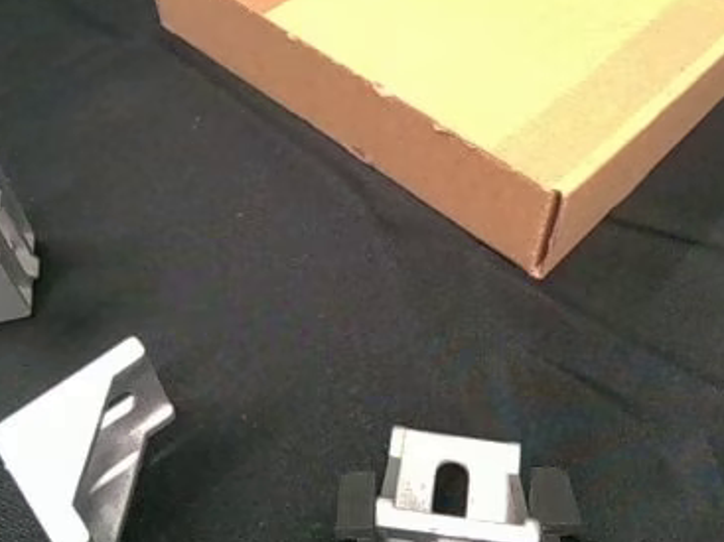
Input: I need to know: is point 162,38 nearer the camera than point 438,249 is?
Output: No.
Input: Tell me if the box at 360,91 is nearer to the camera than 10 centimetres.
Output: No.
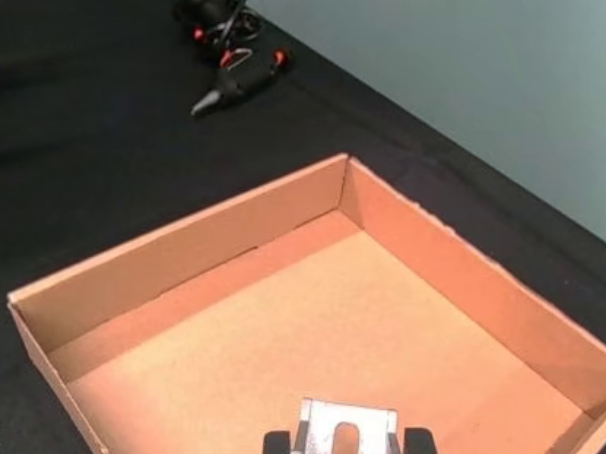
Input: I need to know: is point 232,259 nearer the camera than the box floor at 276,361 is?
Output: No.
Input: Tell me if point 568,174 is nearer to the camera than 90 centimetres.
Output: Yes.
